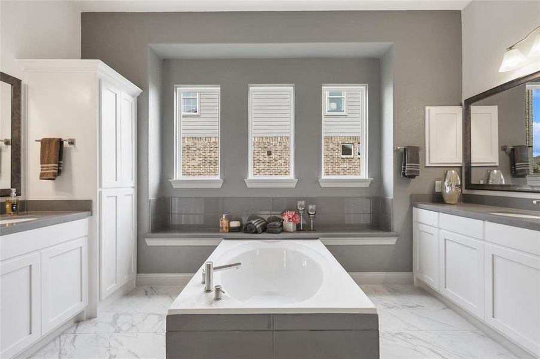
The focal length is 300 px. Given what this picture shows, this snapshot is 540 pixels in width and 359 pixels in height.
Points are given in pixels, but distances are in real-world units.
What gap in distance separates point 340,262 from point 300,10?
8.75 feet

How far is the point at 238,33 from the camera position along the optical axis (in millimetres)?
3143

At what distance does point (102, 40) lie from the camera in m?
3.17

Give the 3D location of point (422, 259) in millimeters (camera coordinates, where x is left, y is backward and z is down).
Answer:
(-1496, -2971, 785)

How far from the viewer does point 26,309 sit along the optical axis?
1824 mm

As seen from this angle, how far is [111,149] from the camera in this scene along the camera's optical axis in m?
2.64

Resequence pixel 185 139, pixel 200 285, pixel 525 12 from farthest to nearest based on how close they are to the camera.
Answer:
pixel 185 139, pixel 525 12, pixel 200 285

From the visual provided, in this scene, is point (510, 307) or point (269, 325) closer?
point (269, 325)

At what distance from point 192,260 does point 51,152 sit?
161 cm

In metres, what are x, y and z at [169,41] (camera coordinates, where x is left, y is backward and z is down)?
(1.04, -3.15, -1.44)

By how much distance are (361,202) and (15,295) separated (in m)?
3.09

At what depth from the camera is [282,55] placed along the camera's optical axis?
3418mm

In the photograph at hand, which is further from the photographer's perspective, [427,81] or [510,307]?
[427,81]

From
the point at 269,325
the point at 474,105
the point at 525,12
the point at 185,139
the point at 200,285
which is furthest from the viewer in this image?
the point at 185,139

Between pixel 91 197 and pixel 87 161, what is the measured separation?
0.29 meters

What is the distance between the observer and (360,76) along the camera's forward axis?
3.49 metres

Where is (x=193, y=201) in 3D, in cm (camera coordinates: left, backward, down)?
(88, -348, 26)

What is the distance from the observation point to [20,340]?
5.83 ft

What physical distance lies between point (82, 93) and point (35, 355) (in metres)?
1.88

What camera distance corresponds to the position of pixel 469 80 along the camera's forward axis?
3080mm

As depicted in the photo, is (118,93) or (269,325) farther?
(118,93)

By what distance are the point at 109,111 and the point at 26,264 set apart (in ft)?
4.44

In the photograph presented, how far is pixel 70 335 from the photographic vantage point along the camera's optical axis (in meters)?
2.19
